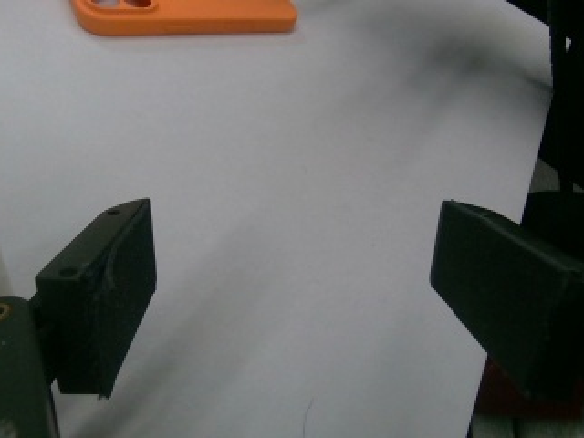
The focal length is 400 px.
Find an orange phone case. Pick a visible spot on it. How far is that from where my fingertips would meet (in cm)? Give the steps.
Where the fingertips would meet: at (289, 241), depth ≈ 11.2 cm
Orange phone case: at (260, 20), depth ≈ 27.2 cm
Forward = object depth - fingertip depth = 27.2 - 11.2 = 16.0 cm
Right of the fingertips ≈ -0.5 cm
Down from the fingertips ≈ -14.3 cm
Straight-line distance = sqrt(forward^2 + right^2 + down^2) = sqrt(16.0^2 + (-0.5)^2 + (-14.3)^2) = 21.5 cm
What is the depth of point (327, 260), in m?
0.18
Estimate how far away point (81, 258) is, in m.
0.07
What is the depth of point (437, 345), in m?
0.17
